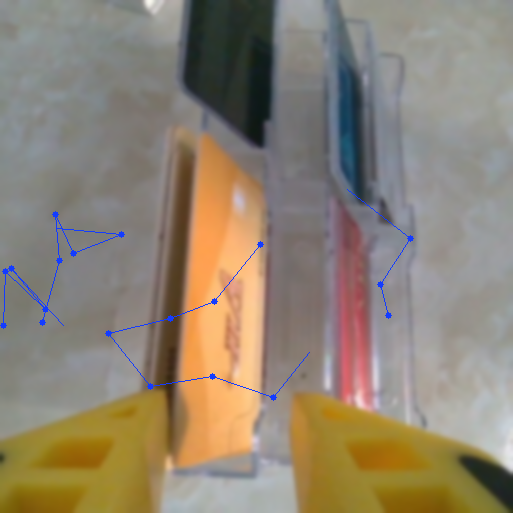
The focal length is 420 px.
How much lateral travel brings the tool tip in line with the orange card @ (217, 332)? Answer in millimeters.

Left: 3 mm

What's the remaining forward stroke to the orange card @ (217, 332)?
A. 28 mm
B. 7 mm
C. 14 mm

A

